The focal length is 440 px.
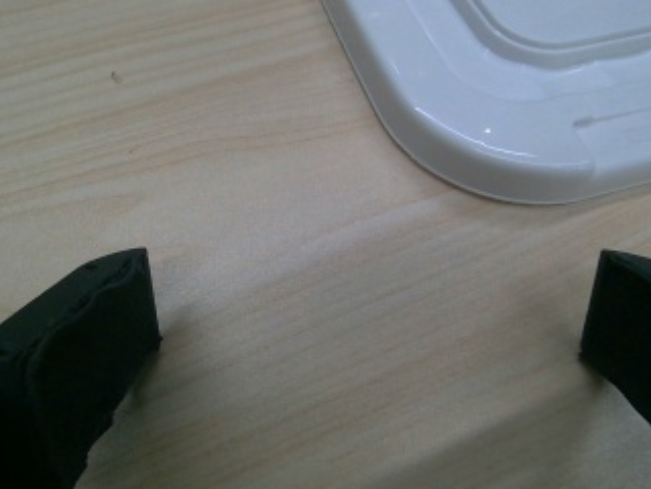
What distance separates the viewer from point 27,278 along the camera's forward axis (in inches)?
4.13

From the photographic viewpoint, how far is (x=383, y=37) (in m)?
0.122

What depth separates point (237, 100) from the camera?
0.129 metres

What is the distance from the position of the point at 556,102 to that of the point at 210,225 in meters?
0.093

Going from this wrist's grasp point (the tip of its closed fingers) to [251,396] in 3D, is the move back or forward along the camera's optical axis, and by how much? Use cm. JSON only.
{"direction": "back", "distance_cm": 2.1}

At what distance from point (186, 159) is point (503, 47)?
94 millimetres

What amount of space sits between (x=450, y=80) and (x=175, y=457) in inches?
4.26

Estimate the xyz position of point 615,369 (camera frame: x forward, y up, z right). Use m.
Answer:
(0.078, -0.022, 0.052)

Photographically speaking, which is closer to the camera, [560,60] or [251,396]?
[251,396]

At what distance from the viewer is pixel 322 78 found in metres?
0.132

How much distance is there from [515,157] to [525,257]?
24mm

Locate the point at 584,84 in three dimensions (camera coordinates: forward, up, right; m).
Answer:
(0.122, 0.045, 0.072)

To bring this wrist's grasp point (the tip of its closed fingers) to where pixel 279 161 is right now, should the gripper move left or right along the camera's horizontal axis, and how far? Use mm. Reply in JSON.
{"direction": "left", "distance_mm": 23}

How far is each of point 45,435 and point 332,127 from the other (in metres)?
0.096

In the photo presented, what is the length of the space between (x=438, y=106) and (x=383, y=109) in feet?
0.054

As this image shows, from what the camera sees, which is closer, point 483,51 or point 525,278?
point 525,278

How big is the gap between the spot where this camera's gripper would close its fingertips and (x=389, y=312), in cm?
1.6

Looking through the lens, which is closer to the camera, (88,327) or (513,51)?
(88,327)

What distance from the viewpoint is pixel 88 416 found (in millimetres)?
67

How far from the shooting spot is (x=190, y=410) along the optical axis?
91 mm

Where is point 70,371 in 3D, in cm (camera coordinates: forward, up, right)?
(6.3, -1.8, -3.7)

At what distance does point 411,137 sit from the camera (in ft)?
0.371

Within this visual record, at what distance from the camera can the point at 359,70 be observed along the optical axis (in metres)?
0.129

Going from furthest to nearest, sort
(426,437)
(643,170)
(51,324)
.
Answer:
(643,170) → (426,437) → (51,324)

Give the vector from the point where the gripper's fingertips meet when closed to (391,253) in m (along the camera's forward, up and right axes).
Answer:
(-0.007, 0.005, 0.005)

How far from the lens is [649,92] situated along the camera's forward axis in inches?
4.55

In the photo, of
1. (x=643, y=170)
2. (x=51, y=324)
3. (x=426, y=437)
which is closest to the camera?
(x=51, y=324)
